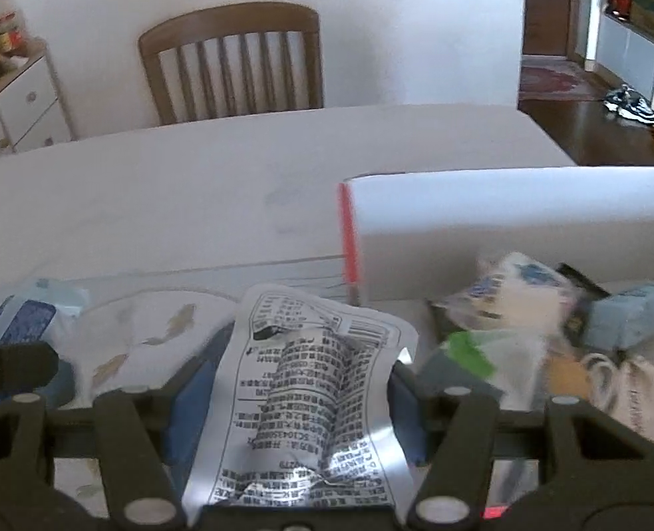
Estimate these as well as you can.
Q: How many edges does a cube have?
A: Twelve edges
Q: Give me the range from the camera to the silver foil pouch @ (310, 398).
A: 133mm
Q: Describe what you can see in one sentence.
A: My gripper is around a silver packet covered in print at a pale table, with an open white box of assorted packets to the right and a wooden chair behind the table.
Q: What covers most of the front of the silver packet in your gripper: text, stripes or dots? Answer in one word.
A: Text
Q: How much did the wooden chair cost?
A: I can't tell the chair's price from a photo.
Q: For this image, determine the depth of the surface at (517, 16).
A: 1140mm
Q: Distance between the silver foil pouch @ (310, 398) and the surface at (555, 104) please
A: 2651mm
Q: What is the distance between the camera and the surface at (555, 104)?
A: 2321mm
